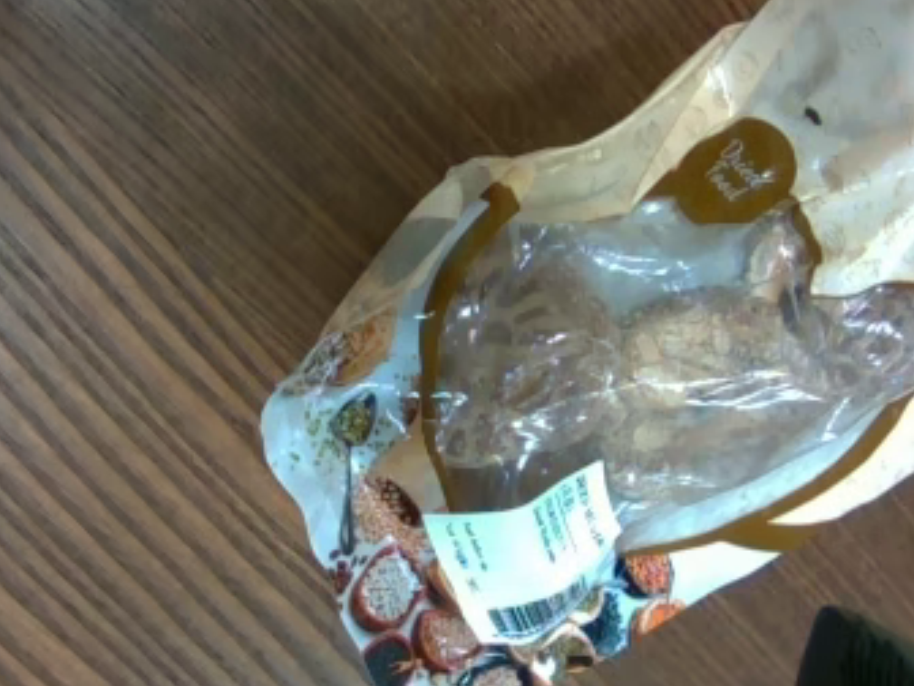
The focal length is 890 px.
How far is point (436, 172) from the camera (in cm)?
18.8
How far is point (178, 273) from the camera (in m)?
0.19
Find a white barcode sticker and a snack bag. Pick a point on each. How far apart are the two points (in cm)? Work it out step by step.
White barcode sticker: at (518, 556), depth: about 18.3 cm
Snack bag: at (705, 314), depth: about 16.8 cm
Difference in the image plane: about 6.0 cm
Depth difference = 18.3 - 16.8 = 1.5 cm
Distance = sqrt(difference in the image plane^2 + depth difference^2) = sqrt(6.0^2 + 1.5^2) = 6.2 cm
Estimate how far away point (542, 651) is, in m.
0.21
